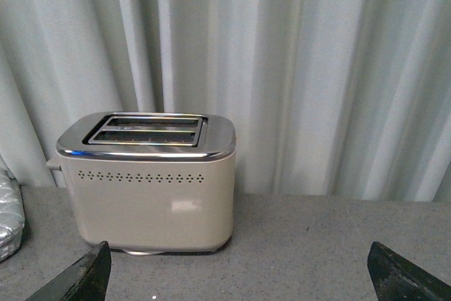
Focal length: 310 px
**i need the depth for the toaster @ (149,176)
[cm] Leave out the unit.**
41.0

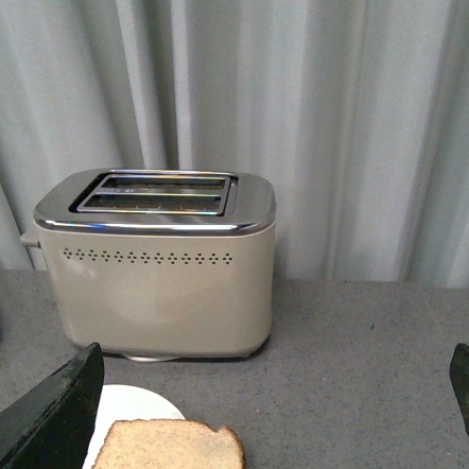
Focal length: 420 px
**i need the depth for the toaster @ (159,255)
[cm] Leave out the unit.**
41.0

